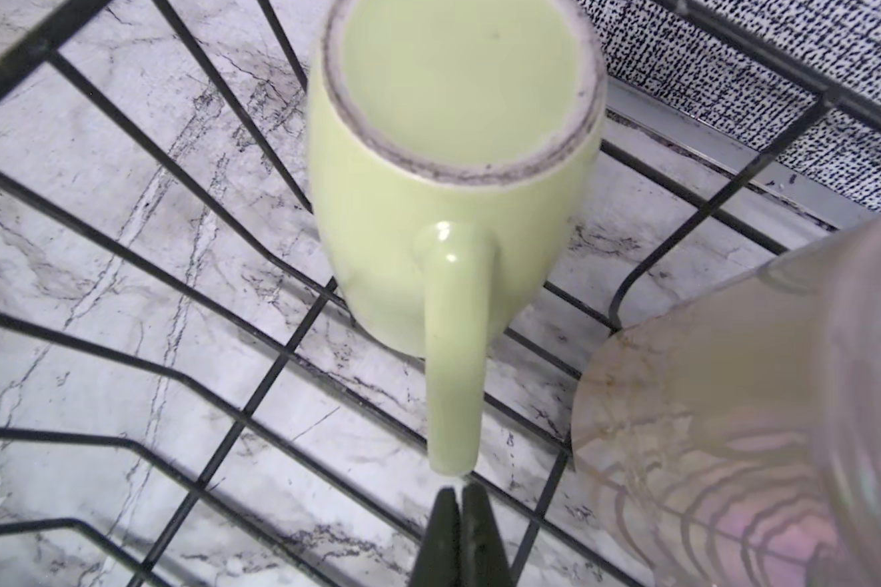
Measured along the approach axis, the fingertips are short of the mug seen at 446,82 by 2.5 centimetres.
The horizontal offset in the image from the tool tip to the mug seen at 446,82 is 0.3 centimetres left.
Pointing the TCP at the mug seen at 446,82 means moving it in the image up.
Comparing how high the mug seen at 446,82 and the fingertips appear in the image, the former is higher.
